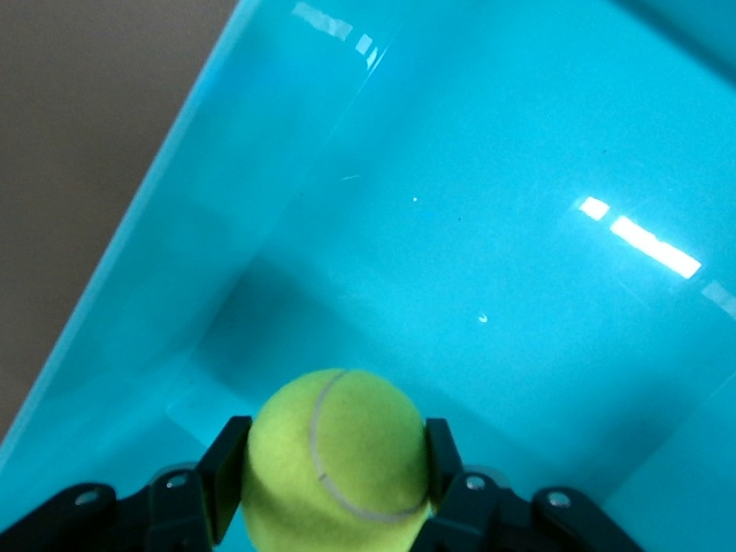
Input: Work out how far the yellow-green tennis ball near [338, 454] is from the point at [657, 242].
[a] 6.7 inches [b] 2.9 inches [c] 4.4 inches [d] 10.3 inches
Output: [a]
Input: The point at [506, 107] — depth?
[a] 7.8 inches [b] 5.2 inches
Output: [a]
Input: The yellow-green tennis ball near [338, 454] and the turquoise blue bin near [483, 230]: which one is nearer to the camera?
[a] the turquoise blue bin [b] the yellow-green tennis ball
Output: [b]
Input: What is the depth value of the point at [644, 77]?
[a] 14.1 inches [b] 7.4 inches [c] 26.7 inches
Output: [b]
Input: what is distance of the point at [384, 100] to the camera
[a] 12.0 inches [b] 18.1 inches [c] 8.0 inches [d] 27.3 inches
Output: [c]
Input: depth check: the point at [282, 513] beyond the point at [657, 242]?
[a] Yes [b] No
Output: [b]
